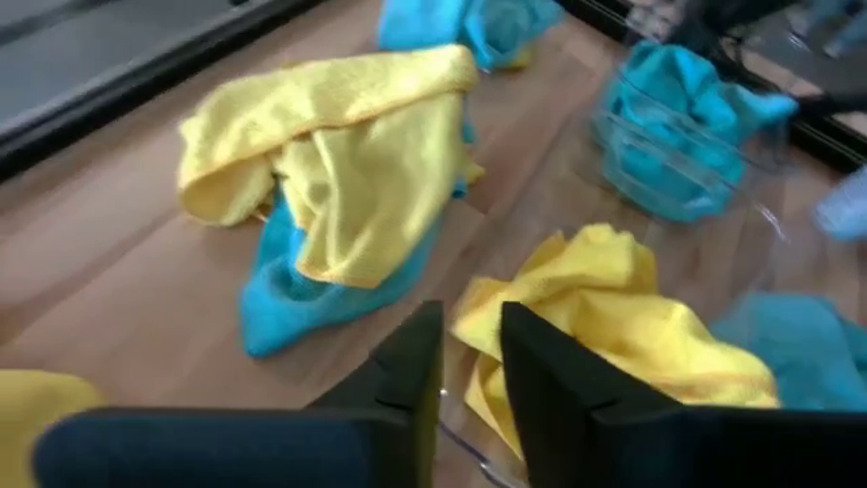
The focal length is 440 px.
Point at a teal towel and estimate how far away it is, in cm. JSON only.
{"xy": [691, 115], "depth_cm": 40.0}
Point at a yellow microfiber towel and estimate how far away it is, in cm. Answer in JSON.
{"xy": [585, 279], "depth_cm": 28.9}
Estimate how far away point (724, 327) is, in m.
0.338
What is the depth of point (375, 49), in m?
0.453
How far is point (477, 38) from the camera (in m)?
0.433
